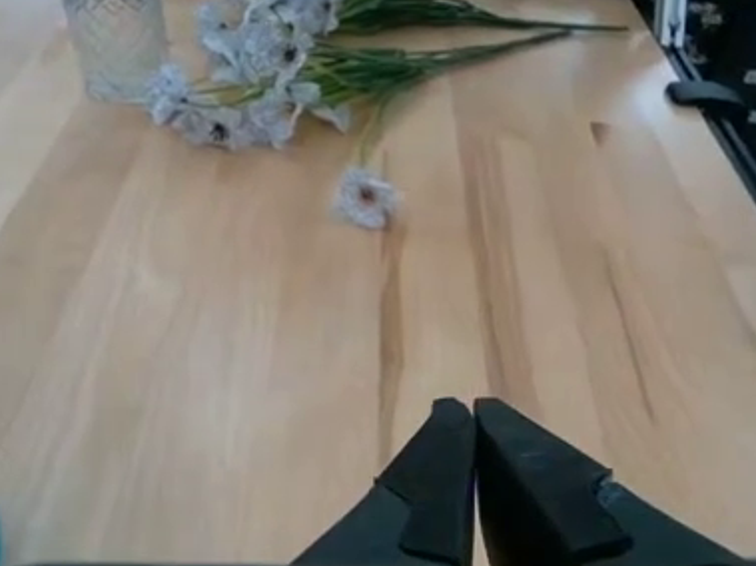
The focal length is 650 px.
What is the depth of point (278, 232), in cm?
33.8
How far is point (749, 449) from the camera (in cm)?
27.7
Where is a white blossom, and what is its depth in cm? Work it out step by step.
Location: (368, 198)
Opposite edges: (339, 186), (393, 212)
Size in the image = sqrt((393 - 339)^2 + (212 - 186)^2) = 60 px
True size ≈ 3.4 cm
Depth = focal length * true size / size in the image = 650 * 3.4 / 60 = 36.8 cm
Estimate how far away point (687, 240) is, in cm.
37.0
